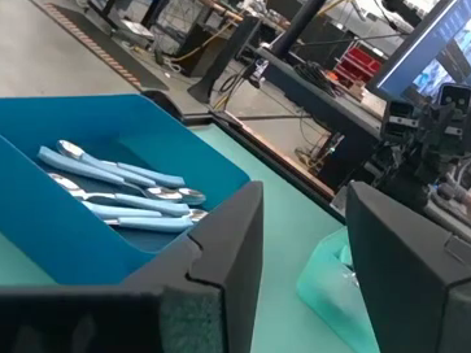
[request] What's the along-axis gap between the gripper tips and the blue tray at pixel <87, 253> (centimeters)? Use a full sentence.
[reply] The forward offset of the blue tray at pixel <87, 253> from the gripper's fingertips along the tool axis is 14.5 cm.
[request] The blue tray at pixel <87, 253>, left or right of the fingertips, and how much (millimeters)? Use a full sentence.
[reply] To line the gripper up with the blue tray at pixel <87, 253>, it needs to move 136 mm to the left.
